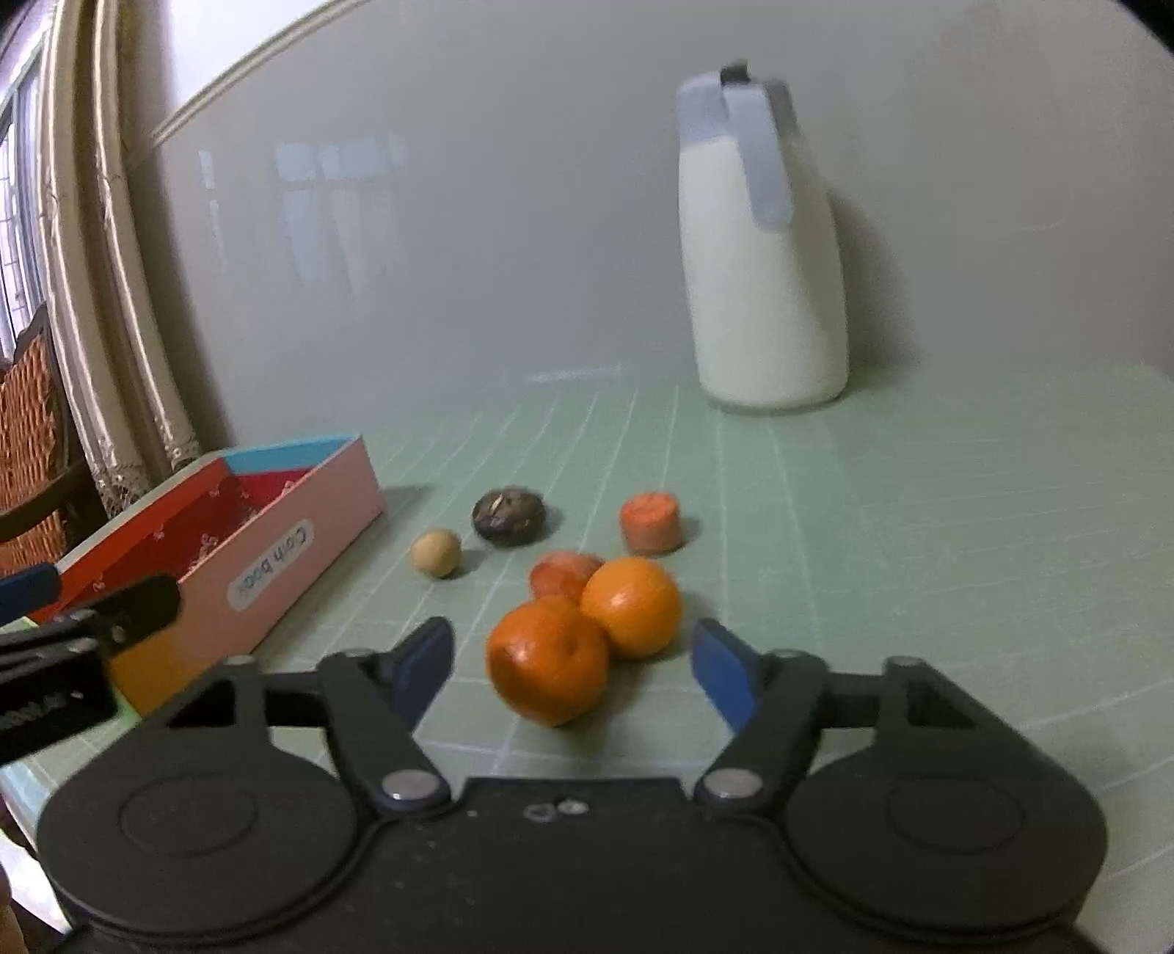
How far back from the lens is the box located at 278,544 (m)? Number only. 0.276
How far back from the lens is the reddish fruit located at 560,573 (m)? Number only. 0.225
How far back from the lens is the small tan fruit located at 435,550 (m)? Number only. 0.275
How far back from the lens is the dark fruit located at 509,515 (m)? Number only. 0.293
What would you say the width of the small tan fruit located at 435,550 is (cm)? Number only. 2.7
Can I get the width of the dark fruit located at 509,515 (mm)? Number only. 42
